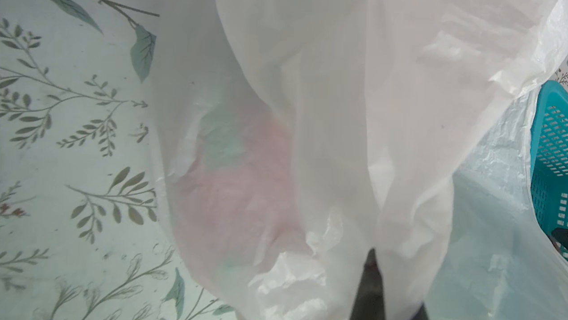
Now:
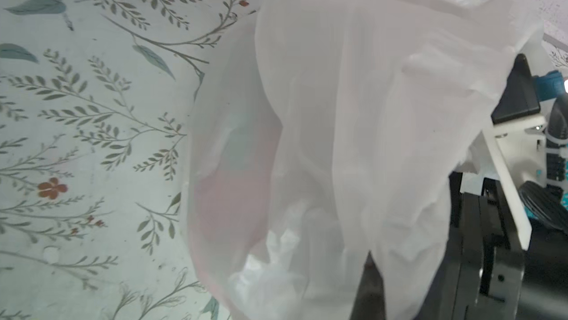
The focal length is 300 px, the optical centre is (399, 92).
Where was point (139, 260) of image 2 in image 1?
[77, 251]
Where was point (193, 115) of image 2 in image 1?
[131, 76]
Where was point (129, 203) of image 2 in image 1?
[56, 186]
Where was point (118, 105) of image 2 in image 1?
[25, 67]
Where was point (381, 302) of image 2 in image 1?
on the gripper
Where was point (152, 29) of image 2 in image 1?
out of view
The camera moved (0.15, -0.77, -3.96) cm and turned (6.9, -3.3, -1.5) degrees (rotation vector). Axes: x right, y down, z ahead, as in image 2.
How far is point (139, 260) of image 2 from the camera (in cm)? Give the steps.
In image 1: (77, 251)
Lens distortion: small, but non-square pixels can throw off triangulation
Depth ≈ 23.4 cm
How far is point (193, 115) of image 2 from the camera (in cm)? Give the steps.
In image 1: (131, 76)
Lens distortion: small
Corrected for the turn = (131, 76) rotated by (-6.9, 3.3, 1.5) degrees = (161, 106)
Parallax in x = 161 - 193 = -32 px
Pixels from centre = 161 - 399 = -238 px
Depth = (focal length · move right - pixels from centre · move ahead) / parallax = (300 · 0.15 - (-238) · (-3.96)) / (-32) = (45 - 942.48) / (-32) = -897.48 / (-32) = 28.0 cm
